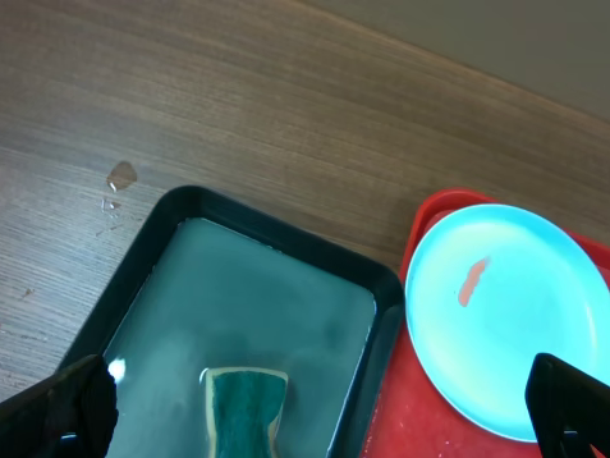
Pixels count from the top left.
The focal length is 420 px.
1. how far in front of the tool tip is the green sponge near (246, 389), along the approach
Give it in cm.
12.6
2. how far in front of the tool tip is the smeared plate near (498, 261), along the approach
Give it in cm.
24.0
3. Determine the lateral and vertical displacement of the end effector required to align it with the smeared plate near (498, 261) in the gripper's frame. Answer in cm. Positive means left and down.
(-15.3, 11.0)
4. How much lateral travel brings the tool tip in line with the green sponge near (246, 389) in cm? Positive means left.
4.9
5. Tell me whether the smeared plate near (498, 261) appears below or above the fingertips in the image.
above
